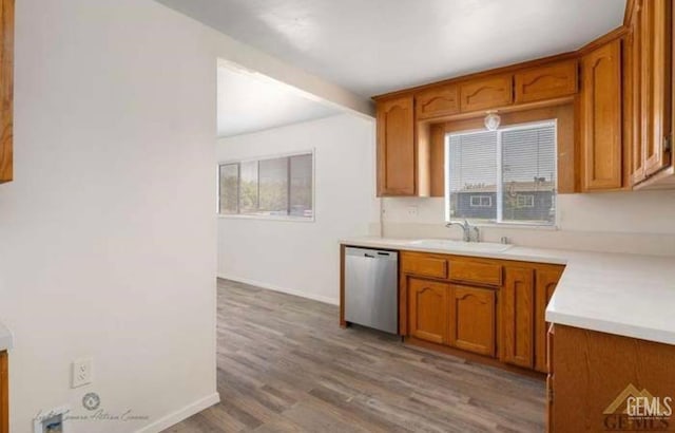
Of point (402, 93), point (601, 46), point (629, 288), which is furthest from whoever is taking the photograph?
point (402, 93)

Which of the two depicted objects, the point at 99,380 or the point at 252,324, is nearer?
the point at 99,380

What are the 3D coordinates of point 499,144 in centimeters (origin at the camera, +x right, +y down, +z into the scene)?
(153, -68, 322)

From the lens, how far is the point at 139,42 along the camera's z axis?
1.83 metres

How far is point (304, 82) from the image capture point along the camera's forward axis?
2.87 metres

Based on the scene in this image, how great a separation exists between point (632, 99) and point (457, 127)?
1455mm

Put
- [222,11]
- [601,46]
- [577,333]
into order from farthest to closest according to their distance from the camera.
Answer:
[601,46] > [222,11] > [577,333]

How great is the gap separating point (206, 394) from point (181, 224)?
1084 mm

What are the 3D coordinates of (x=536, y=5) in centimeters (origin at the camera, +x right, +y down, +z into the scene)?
(113, -120, 194)

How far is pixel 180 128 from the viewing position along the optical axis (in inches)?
79.5

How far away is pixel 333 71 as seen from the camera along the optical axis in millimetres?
2885

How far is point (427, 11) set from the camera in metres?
1.98

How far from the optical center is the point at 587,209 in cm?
275

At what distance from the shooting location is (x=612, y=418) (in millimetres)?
1068

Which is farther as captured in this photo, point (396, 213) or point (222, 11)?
point (396, 213)

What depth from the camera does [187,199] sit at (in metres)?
2.06

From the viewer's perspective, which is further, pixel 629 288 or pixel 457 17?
pixel 457 17

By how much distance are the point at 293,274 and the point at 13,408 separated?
3474mm

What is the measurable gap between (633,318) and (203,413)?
2208 mm

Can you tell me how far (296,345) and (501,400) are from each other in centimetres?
167

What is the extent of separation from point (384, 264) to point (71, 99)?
2.54 metres

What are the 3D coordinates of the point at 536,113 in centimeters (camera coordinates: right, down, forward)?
(173, -90, 297)

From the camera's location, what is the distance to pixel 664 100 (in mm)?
1247
